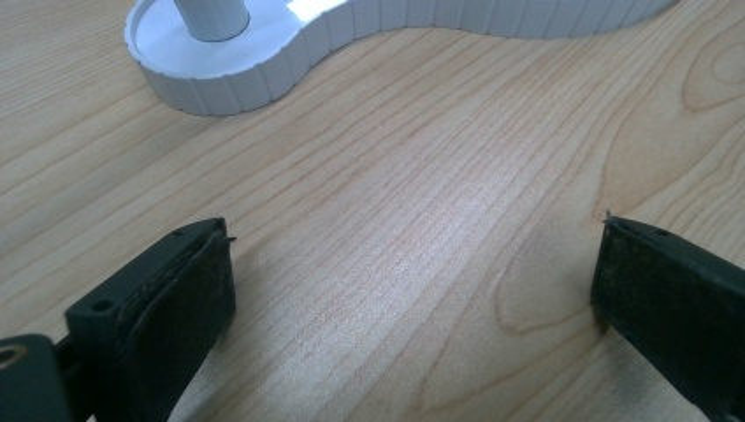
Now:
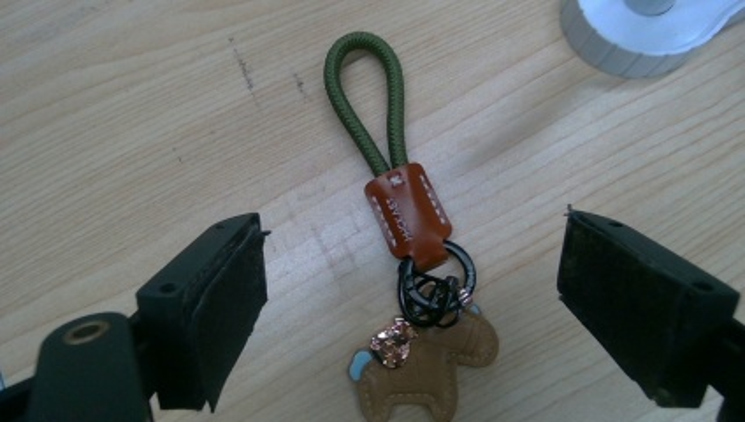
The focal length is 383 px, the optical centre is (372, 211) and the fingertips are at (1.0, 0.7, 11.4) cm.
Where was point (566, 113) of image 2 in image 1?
[137, 171]
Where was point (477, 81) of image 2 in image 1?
[17, 153]
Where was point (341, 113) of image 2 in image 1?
out of view
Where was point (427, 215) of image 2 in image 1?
out of view
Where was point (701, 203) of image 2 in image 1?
[316, 256]
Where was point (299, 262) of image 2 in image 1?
out of view
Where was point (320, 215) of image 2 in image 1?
out of view
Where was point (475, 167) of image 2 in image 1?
out of view
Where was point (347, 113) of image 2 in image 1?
out of view
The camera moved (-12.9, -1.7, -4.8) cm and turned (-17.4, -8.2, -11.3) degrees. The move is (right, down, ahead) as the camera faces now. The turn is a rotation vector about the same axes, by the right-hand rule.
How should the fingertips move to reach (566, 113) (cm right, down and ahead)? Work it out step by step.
In image 1: (137, 171)
Lens distortion: small
Without the rotation = (137, 171) rotated by (17.4, 8.2, 11.3) degrees = (212, 11)
Shift in x = 212 − 566 = -354 px
Pixels from centre = 212 − 372 = -160 px
Depth = (focal length × move right − pixels from centre × move ahead) ÷ shift = (383 × (-12.9) − (-160) × (-4.8)) ÷ (-354) = (-4940.7 − 768) ÷ (-354) = -5708.7 ÷ (-354) = 16.1 cm
Right of the camera = (x − centre x) × depth ÷ focal length = (566 − 372) × 16.1 ÷ 383 = 8.2 cm
Down from the camera = (y − centre y) × depth ÷ focal length = (113 − 211) × 16.1 ÷ 383 = -4.1 cm
From the fingertips = (right, down, depth) − fingertips = (8.2, -4.1, 16.1) − (1.0, 0.7, 11.4) = (7.2, -4.8, 4.7) cm
Would closing now pinch that exact spot? no
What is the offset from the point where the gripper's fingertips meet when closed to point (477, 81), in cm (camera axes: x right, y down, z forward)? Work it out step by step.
In image 1: (17, 153)
Lens distortion: small
Without the rotation = (17, 153) rotated by (17.4, 8.2, 11.3) degrees = (102, -27)
Shift in x = 102 − 477 = -375 px
Pixels from centre = 102 − 372 = -270 px
Depth = (focal length × move right − pixels from centre × move ahead) ÷ shift = (383 × (-12.9) − (-270) × (-4.8)) ÷ (-375) = (-4940.7 − 1296) ÷ (-375) = -6236.7 ÷ (-375) = 16.6 cm
Right of the camera = (x − centre x) × depth ÷ focal length = (477 − 372) × 16.6 ÷ 383 = 4.6 cm
Down from the camera = (y − centre y) × depth ÷ focal length = (81 − 211) × 16.6 ÷ 383 = -5.6 cm
From the fingertips = (right, down, depth) − fingertips = (4.6, -5.6, 16.6) − (1.0, 0.7, 11.4) = (3.6, -6.3, 5.2) cm
Would closing now pinch that exact spot? no
